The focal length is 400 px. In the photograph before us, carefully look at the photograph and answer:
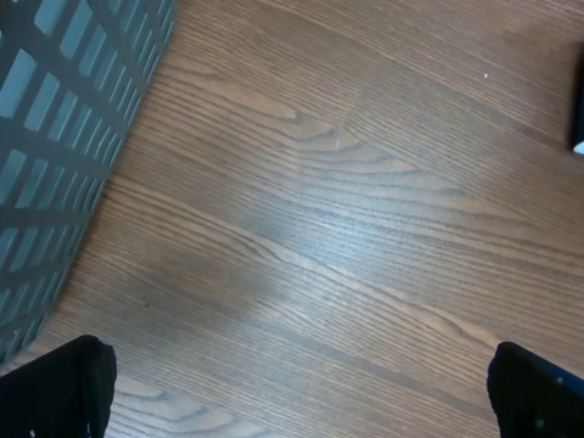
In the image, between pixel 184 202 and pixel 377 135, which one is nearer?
pixel 184 202

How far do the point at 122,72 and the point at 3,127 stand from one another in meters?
0.126

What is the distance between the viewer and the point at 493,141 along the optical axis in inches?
15.75

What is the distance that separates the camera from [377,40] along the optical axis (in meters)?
0.390

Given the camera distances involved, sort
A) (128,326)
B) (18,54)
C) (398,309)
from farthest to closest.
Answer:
(398,309) → (128,326) → (18,54)

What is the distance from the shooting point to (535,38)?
410mm

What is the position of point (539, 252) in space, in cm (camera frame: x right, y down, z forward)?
(25.6, 3.4, 40.1)

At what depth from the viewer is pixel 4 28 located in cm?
13.8

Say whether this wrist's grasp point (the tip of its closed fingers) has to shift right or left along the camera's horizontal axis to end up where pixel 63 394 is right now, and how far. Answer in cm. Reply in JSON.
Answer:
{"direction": "left", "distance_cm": 4.7}

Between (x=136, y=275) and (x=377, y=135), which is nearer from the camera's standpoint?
(x=136, y=275)

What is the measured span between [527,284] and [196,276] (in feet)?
1.086

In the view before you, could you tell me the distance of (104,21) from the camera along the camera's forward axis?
0.689 ft

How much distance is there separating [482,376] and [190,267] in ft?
1.005

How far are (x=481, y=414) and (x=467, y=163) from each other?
0.252 metres

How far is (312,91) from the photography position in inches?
14.96

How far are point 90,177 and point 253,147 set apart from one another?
141mm

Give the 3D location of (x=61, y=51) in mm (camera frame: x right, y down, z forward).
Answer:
(-104, -76, 180)

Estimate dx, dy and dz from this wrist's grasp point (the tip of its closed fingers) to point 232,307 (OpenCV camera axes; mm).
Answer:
(-55, 47, 269)

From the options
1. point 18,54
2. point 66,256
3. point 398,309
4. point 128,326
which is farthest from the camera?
point 398,309

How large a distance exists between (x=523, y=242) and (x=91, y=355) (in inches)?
16.51

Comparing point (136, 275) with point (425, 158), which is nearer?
point (136, 275)

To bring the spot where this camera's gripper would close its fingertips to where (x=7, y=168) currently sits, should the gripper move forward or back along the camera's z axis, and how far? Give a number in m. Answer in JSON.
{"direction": "forward", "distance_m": 0.081}

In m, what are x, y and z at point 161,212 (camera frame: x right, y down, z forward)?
(-0.118, -0.006, 0.359)

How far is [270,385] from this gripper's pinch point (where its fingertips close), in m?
0.296

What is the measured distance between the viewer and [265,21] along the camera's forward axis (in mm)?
378

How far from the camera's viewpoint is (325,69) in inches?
15.06

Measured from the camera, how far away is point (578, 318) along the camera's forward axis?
0.404 meters
